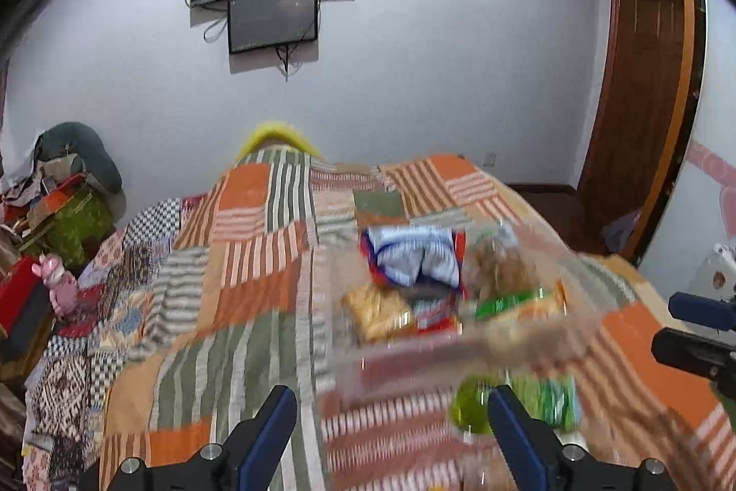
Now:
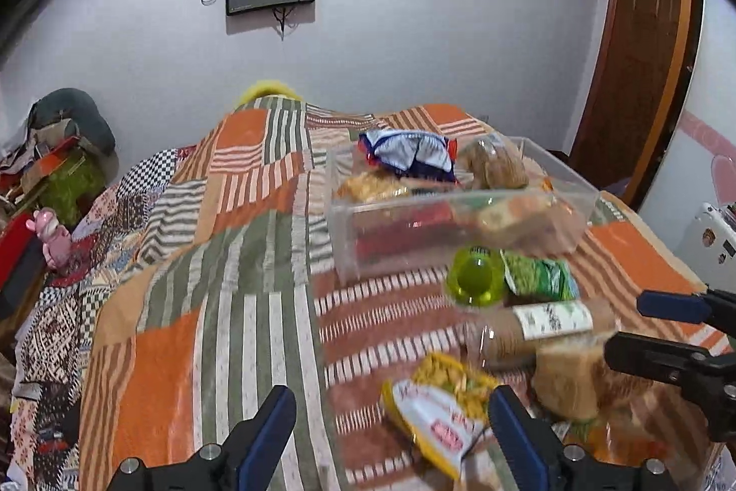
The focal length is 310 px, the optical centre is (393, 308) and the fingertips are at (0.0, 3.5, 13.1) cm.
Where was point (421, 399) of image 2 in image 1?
out of view
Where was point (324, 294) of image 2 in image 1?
[330, 416]
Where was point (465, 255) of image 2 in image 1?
[469, 391]
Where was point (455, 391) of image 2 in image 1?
out of view
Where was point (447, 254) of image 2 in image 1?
[454, 371]
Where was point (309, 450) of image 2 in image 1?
out of view
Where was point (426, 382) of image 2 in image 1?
out of view
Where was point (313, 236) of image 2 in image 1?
[317, 344]
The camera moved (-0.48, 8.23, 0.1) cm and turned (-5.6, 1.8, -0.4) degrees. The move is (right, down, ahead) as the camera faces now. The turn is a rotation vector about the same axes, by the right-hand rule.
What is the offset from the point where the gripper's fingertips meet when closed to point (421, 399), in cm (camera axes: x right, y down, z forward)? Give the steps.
Match in image 1: out of view, so can't triangulate
Depth ~ 15.2 cm
Right of the camera = (x - centre x) * depth / focal length = (421 - 393) * 15.2 / 310 = 1.4 cm
Down from the camera = (y - centre y) * depth / focal length = (399 - 308) * 15.2 / 310 = 4.5 cm
From the fingertips = (right, down, depth) - fingertips = (1.4, 4.5, 15.2) - (0.0, 3.5, 13.1) = (1.4, 1.0, 2.1) cm
Would closing now pinch that exact spot? no
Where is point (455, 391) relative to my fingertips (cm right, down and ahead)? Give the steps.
Match in image 1: out of view, so can't triangulate
Depth ~ 17.3 cm
Right of the camera ~ 3.6 cm
Down from the camera ~ 4.8 cm
From the fingertips = (right, down, depth) - fingertips = (3.6, 4.8, 17.3) - (0.0, 3.5, 13.1) = (3.6, 1.3, 4.2) cm
Would closing now pinch that exact spot? no
